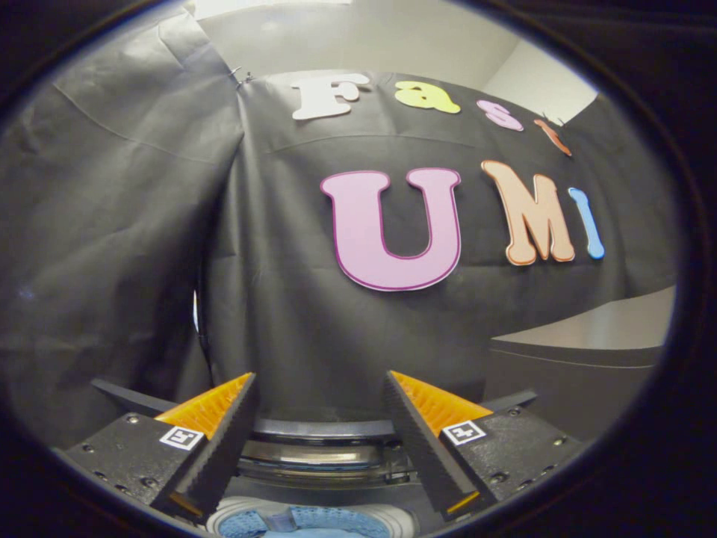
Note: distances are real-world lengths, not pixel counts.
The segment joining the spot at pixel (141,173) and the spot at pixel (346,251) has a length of 41.8 centimetres.
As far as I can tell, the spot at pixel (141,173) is 24.9 centimetres from the camera.
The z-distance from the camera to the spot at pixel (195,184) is 36.8 centimetres.
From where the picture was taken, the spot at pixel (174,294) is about 32.1 centimetres away.
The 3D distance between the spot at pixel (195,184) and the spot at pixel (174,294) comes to 24.3 centimetres.
